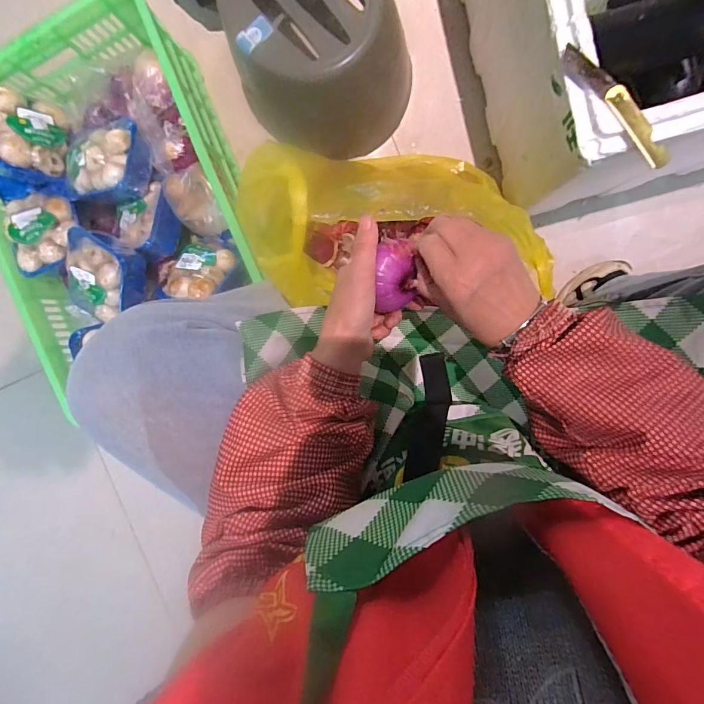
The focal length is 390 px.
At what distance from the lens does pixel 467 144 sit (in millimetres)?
688

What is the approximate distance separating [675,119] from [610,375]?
0.28 metres

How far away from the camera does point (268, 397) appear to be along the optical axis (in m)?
0.34

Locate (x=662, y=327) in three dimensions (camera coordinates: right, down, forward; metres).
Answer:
(0.274, -0.022, 0.347)

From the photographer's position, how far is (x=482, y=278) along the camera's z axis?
30.2cm

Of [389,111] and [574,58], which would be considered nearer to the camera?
[574,58]

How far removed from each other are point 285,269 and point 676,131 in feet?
1.35

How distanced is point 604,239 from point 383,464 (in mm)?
574

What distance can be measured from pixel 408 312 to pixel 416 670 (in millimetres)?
396

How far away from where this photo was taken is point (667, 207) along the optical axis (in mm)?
664

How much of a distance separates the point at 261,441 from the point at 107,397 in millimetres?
129

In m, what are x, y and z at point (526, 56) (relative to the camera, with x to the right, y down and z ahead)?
(0.206, -0.349, 0.466)

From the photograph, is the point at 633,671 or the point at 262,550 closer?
the point at 633,671

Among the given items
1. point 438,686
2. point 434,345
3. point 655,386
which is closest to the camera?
point 438,686

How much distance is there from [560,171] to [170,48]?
633 millimetres

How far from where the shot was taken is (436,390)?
509mm

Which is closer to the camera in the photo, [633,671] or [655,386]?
[633,671]

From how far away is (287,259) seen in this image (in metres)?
0.41

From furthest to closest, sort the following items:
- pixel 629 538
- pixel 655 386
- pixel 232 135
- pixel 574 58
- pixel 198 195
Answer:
pixel 232 135 → pixel 198 195 → pixel 574 58 → pixel 655 386 → pixel 629 538

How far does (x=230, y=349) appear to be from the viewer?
1.208 feet

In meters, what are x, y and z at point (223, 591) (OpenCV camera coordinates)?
(-0.101, 0.188, 0.309)

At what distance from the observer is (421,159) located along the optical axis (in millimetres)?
644

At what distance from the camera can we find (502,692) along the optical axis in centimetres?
16.6
